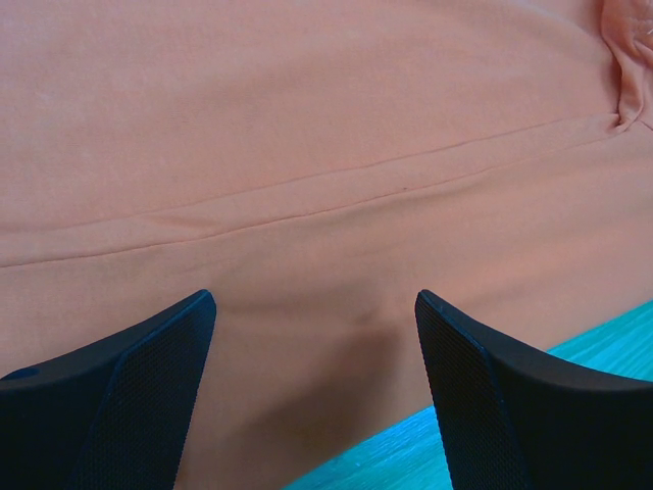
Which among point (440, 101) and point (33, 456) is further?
point (440, 101)

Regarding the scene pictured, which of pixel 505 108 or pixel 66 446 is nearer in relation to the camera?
pixel 66 446

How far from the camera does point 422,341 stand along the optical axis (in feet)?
0.47

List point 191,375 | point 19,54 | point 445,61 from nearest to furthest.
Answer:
point 191,375, point 19,54, point 445,61

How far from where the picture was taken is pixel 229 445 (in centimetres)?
14.8

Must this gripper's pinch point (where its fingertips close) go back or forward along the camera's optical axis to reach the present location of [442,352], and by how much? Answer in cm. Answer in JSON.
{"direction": "back", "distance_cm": 3.2}

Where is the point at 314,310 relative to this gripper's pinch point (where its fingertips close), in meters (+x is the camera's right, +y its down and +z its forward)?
(0.000, 0.007, 0.017)

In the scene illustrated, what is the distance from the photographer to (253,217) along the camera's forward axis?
165 millimetres

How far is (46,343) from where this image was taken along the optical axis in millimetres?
137

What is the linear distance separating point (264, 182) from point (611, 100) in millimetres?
221

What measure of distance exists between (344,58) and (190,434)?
17.5 centimetres

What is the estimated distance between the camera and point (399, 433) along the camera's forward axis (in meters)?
0.17

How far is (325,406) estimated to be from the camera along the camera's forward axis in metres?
0.16

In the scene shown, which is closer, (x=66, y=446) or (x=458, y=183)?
(x=66, y=446)

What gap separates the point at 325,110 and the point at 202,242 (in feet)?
0.27

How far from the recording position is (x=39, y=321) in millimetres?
137

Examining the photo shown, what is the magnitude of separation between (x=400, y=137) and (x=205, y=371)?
135 mm

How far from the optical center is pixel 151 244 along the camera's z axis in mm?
152

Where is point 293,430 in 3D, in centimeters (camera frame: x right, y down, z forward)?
(-1.4, 7.1, 15.6)

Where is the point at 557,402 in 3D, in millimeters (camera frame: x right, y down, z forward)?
(33, 22, 58)

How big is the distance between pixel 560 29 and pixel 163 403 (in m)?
0.28

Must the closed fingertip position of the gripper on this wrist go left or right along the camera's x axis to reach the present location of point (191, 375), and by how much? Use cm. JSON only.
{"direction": "left", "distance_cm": 3.8}

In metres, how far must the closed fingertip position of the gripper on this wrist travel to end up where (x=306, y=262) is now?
0.02

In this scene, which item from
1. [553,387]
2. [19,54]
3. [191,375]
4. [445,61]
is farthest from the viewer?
[445,61]

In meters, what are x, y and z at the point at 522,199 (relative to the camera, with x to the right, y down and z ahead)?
(0.101, -0.026, 0.207)

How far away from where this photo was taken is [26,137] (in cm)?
14.5

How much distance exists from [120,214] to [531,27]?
242mm
